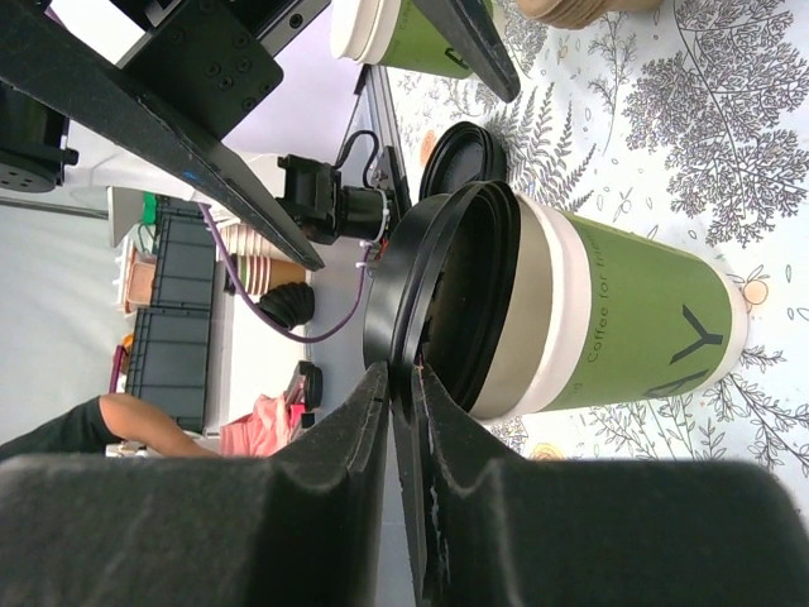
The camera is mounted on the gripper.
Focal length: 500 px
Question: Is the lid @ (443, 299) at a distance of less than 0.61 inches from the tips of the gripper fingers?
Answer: No.

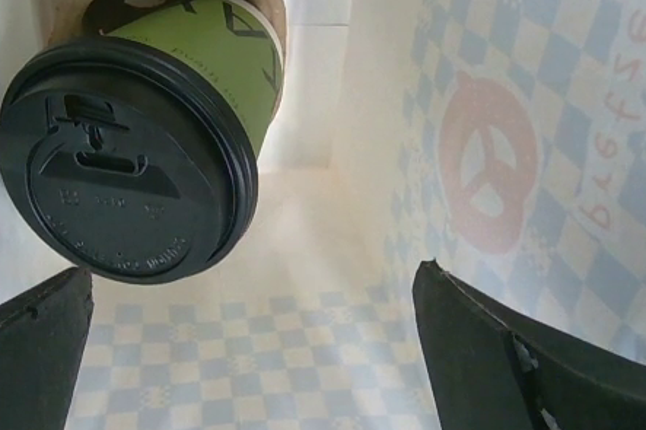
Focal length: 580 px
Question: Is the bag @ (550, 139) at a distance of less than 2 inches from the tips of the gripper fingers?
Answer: No.

